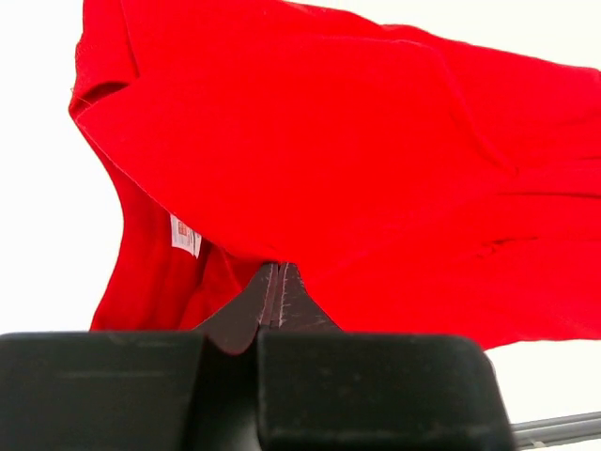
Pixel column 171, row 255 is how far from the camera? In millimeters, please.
214

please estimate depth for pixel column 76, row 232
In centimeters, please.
20.3

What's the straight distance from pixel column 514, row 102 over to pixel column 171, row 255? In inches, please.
9.4

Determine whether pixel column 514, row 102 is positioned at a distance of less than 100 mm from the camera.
no

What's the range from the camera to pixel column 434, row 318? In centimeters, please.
26.9

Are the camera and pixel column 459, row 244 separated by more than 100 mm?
yes

